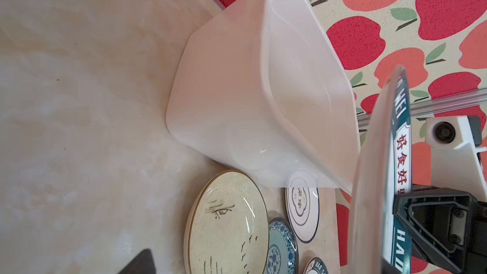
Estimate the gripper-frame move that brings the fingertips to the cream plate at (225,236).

The gripper should go 2.0 inches to the left, 8.8 inches down and 7.6 inches forward.

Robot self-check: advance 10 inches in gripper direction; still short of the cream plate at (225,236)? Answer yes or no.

No.

